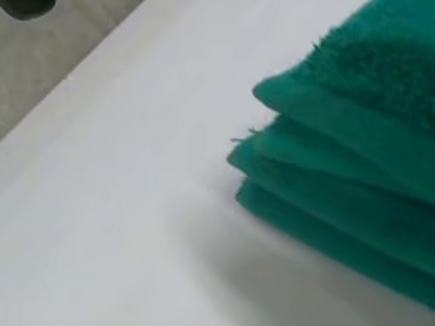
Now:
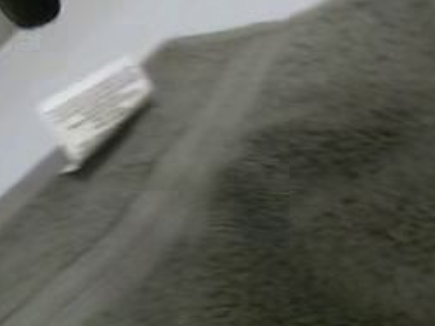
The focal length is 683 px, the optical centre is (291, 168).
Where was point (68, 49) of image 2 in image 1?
[142, 54]
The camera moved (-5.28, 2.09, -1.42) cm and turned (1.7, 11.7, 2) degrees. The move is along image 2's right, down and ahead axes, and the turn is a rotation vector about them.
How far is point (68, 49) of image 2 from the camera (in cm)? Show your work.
Same point in image 1: (142, 54)
Lens distortion: small
Without the rotation = (142, 54) rotated by (-1.7, -11.7, -2) degrees = (-16, 76)
Parallax in x = -16 - 68 = -84 px
Pixels from centre = -16 - 291 = -307 px
Depth = (focal length · move right - pixels from centre · move ahead) / parallax = (683 · (-5.28) - (-307) · (-1.42)) / (-84) = (-3606.24 - 435.94) / (-84) = -4042.18 / (-84) = 48.1 cm
